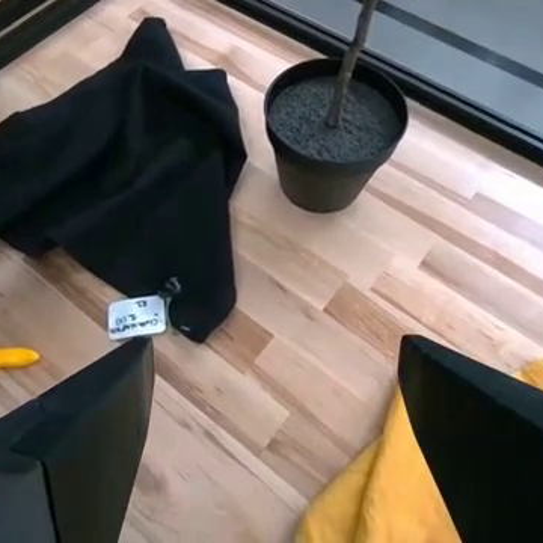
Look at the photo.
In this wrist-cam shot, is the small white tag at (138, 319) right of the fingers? no
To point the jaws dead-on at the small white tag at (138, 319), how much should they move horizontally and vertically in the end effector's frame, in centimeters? 9.6 centimeters left, then 13.3 centimeters down
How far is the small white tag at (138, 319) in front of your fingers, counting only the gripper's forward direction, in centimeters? 29.0 centimeters
